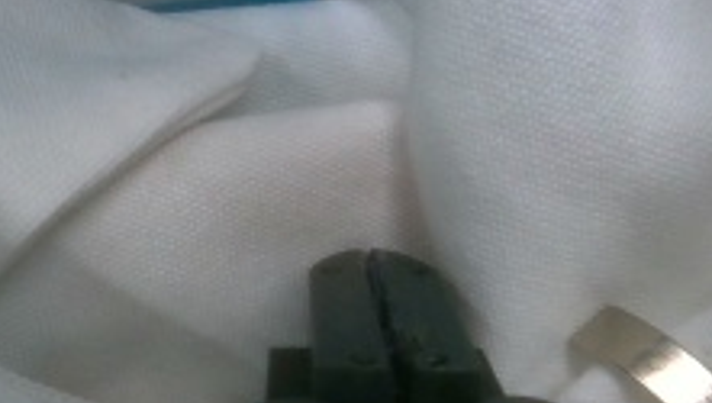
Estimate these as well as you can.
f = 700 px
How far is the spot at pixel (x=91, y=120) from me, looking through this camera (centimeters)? 9.7 cm
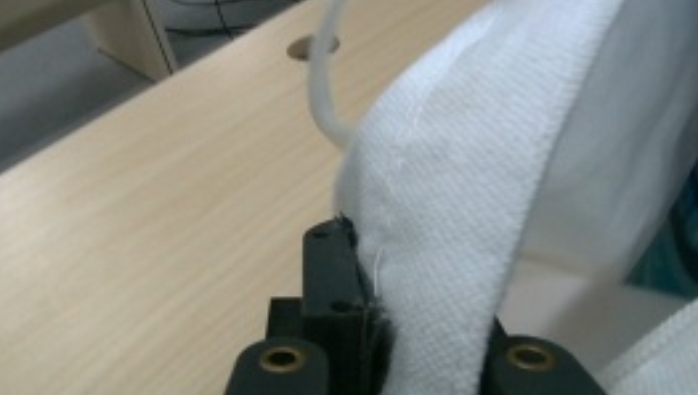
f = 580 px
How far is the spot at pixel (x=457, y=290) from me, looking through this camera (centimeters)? 7.8 cm
